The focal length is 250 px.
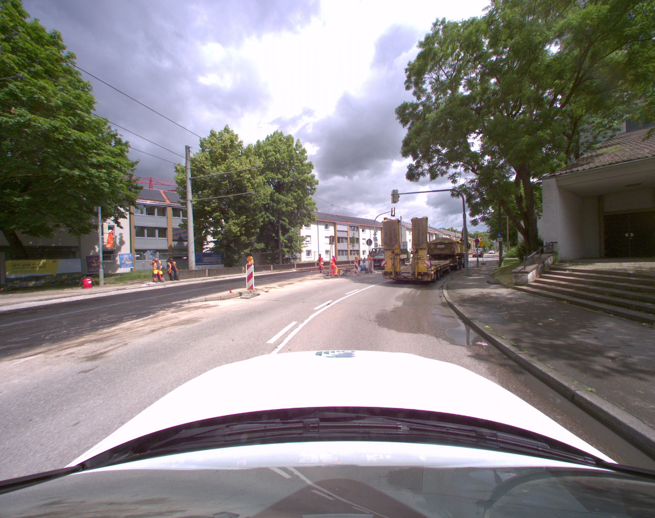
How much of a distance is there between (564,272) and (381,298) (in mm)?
6740

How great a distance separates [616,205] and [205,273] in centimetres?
2646

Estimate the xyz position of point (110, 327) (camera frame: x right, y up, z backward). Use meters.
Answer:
(-4.96, -1.55, -5.49)

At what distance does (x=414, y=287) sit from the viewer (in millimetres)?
11591

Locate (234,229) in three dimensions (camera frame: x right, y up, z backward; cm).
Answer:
(-935, 270, -2356)

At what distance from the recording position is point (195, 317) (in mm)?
6411

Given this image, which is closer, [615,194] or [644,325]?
[644,325]

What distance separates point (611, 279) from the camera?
707cm

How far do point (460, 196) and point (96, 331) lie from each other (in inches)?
819

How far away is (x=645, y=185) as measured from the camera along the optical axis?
12.1m

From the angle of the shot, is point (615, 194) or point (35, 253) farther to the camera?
point (35, 253)

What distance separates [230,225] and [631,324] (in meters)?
23.9

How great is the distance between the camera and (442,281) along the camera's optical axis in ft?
46.7

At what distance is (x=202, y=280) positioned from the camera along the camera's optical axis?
668 inches

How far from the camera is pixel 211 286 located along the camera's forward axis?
1284 cm

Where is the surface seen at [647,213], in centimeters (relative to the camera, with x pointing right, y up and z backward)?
(1658, 230, -1288)

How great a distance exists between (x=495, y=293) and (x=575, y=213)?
1003 centimetres

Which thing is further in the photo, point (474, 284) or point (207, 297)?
point (474, 284)

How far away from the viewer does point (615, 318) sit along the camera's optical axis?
487 centimetres

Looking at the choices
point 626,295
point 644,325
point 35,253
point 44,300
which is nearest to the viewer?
point 644,325

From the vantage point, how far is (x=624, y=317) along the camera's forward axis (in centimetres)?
495

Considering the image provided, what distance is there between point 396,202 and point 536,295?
12.2m

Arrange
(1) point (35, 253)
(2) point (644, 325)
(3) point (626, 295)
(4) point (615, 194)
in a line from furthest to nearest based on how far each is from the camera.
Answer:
(1) point (35, 253), (4) point (615, 194), (3) point (626, 295), (2) point (644, 325)
